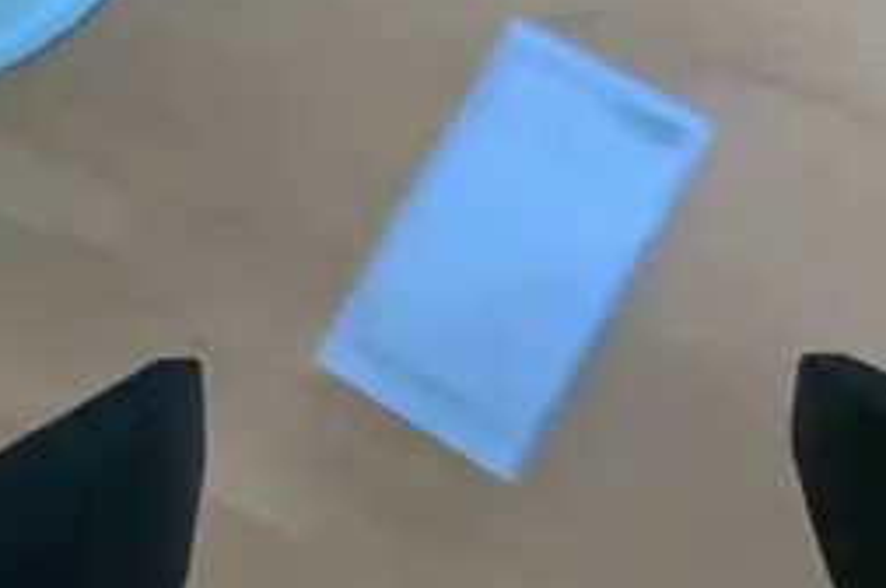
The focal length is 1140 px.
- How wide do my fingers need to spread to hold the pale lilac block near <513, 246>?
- To grasp the pale lilac block near <513, 246>, the gripper must open about 3.6 centimeters.
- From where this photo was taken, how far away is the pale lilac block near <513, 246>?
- The photo places the pale lilac block near <513, 246> at a depth of 17.3 centimeters.
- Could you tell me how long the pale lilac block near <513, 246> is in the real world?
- The estimated length of the pale lilac block near <513, 246> is 6.3 centimeters.
